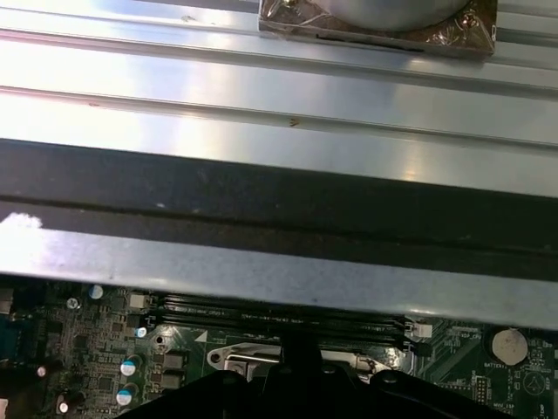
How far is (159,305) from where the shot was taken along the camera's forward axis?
186mm

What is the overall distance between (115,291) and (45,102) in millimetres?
136

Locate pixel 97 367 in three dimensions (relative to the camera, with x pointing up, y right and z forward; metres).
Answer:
(-0.084, -0.098, 0.187)

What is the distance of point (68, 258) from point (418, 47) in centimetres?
25.5

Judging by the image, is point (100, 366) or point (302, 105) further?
point (302, 105)

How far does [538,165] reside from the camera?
23.0cm

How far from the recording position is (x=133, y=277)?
0.046m

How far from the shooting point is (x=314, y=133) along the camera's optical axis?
23.2cm

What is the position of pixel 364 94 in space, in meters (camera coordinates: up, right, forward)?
(0.081, 0.059, 0.235)

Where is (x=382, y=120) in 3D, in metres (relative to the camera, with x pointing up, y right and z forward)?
(0.062, 0.071, 0.233)

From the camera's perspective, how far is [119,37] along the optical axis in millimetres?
232

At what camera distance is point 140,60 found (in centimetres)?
23.1

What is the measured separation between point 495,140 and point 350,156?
0.327ft

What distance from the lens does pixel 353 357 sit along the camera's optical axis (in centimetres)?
18.9

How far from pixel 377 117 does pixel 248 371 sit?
0.178 meters

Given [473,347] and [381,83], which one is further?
[381,83]

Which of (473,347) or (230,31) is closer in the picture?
(473,347)

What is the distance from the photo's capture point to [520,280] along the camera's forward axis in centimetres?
4.9

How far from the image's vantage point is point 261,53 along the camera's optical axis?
0.234 m

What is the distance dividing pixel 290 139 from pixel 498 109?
0.476 feet

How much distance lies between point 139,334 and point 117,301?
24mm
